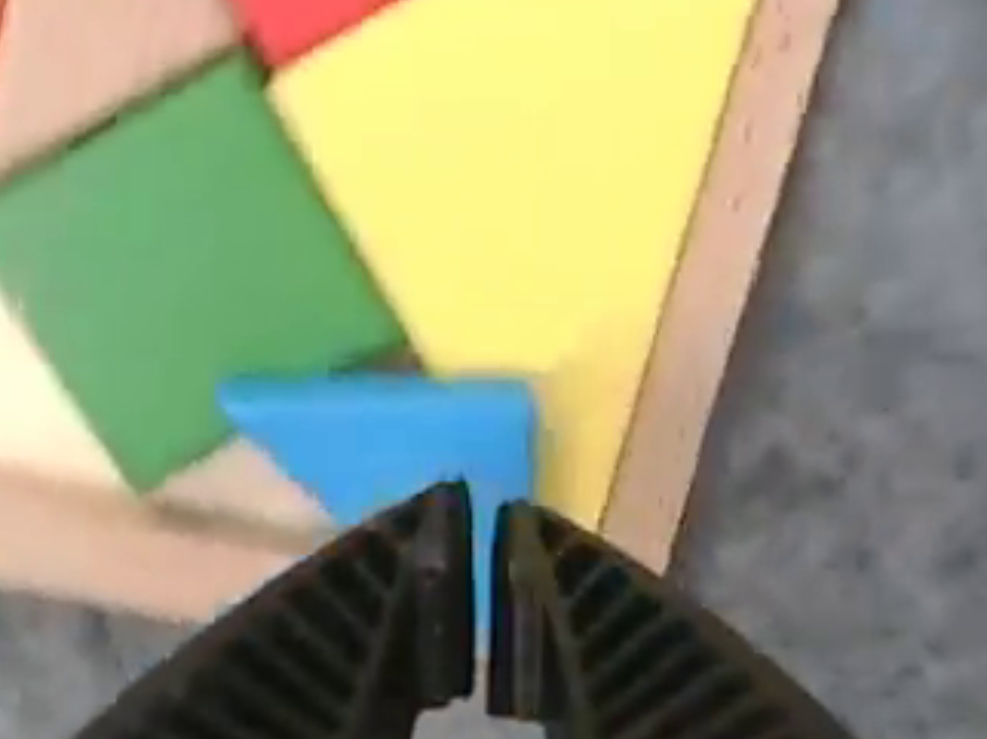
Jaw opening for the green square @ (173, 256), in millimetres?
approximately 34 millimetres
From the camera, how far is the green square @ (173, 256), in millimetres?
approximately 148 millimetres
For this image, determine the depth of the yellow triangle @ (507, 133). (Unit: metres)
approximately 0.151 metres
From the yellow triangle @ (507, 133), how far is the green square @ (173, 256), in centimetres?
approximately 3.8 centimetres
